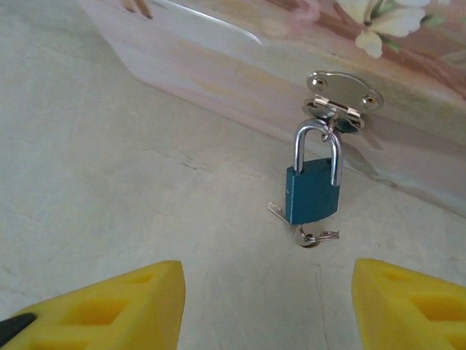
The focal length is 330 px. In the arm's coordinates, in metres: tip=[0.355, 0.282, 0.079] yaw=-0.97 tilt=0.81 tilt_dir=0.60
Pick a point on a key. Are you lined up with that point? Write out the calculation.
Key: at (307, 235)
Spot straight below the gripper: (267, 276)
Gap right in the image ≈ 0.020 m
Gap up in the image ≈ 0.018 m
Image right, in the arm's axes = (cos(yaw), sin(yaw)) = (cos(-0.97), sin(-0.97)) = (0.565, -0.825)
Image up, in the arm's axes = (-sin(yaw), cos(yaw)) = (0.825, 0.565)
Move = gap right * image right + gap up * image up = 0.020 * (0.565, -0.825) + 0.018 * (0.825, 0.565) = (0.026, -0.006) m
Target = tip + move = (0.355, 0.282) + (0.026, -0.006) = (0.381, 0.276) m
Distance to move = sqrt(0.026^2 + (-0.006)^2) = 0.027 m
Lined up (within 0.02 m)? 0.027 >= 0.02, so no
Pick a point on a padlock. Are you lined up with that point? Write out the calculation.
Padlock: at (312, 191)
Spot straight below the gripper: (267, 276)
Gap right in the image ≈ 0.019 m
Gap up in the image ≈ 0.033 m
Image right, in the arm's axes = (cos(yaw), sin(yaw)) = (cos(-0.97), sin(-0.97)) = (0.565, -0.825)
Image up, in the arm's axes = (-sin(yaw), cos(yaw)) = (0.825, 0.565)
Move = gap right * image right + gap up * image up = 0.019 * (0.565, -0.825) + 0.033 * (0.825, 0.565) = (0.038, 0.003) m
Target = tip + move = (0.355, 0.282) + (0.038, 0.003) = (0.393, 0.285) m
Distance to move = sqrt(0.038^2 + 0.003^2) = 0.038 m
Lined up (within 0.02 m)? 0.038 >= 0.02, so no
